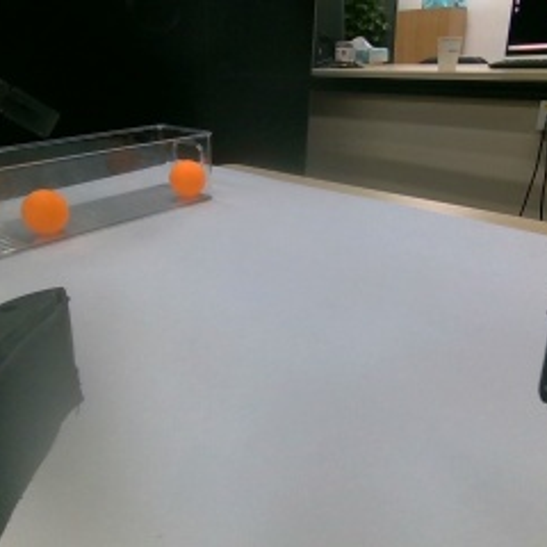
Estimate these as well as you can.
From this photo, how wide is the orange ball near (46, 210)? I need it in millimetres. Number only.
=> 39
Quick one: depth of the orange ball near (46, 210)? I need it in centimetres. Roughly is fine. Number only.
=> 42
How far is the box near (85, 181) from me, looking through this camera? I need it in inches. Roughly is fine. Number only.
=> 17
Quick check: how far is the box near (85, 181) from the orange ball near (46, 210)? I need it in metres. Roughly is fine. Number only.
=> 0.04
